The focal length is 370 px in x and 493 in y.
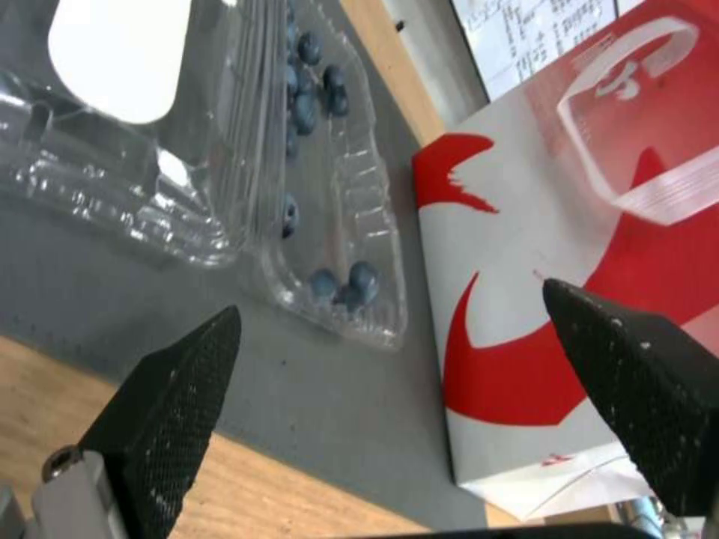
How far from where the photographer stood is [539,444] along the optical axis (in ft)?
0.865

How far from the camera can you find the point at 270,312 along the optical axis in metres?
0.162

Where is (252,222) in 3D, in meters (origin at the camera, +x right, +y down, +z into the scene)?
(-0.048, -0.018, 0.168)

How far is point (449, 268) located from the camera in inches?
14.17

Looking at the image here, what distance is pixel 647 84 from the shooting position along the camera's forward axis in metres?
0.282

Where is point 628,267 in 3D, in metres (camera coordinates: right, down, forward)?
(0.193, -0.004, 0.259)

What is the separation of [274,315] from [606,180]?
0.268 metres

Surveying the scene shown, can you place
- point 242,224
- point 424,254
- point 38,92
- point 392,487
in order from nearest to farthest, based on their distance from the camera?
point 38,92 < point 242,224 < point 392,487 < point 424,254

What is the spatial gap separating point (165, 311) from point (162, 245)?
0.019 metres

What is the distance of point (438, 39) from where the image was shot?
2.857 metres

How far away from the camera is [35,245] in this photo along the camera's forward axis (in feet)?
0.316

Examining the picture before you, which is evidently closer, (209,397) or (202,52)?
(209,397)

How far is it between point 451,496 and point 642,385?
205 mm

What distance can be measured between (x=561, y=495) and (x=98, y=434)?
0.323 metres

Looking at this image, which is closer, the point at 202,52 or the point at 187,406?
the point at 187,406

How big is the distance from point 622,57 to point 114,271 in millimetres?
358

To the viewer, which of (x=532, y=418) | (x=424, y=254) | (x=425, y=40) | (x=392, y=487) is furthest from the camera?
(x=425, y=40)

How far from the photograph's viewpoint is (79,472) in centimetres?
6.2

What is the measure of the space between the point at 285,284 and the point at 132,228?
0.066 m

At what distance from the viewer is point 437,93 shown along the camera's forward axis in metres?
3.140

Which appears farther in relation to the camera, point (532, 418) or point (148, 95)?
point (532, 418)

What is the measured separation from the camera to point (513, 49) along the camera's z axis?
2662 mm

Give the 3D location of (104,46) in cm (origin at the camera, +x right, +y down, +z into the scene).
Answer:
(-7.6, -5.1, 10.9)
